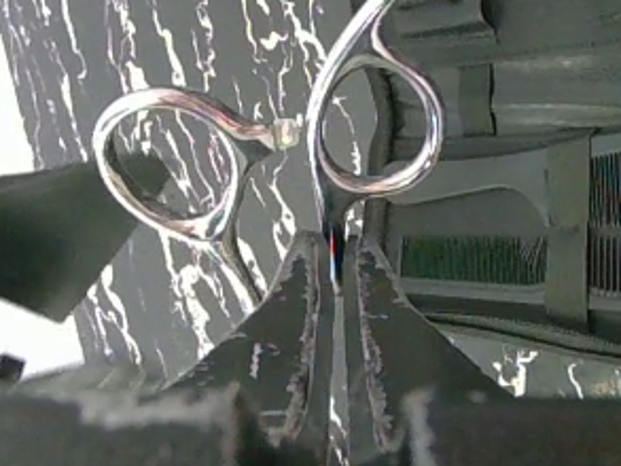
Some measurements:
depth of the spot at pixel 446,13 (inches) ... 14.0
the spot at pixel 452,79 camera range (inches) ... 14.5
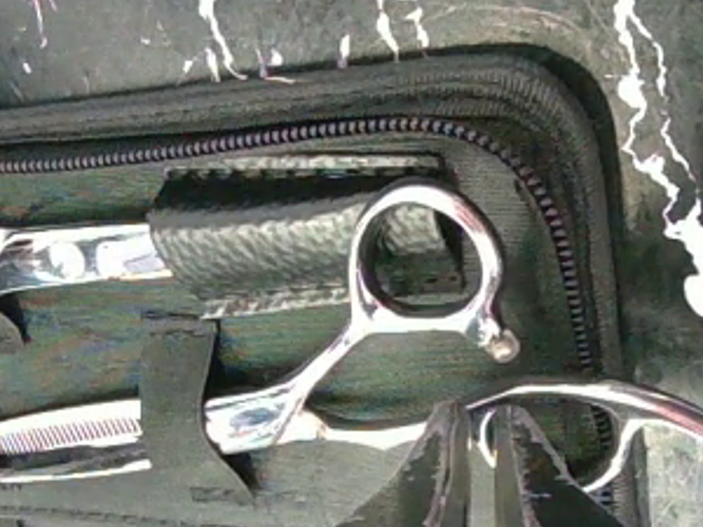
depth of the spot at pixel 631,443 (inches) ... 5.8
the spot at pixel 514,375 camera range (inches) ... 5.8
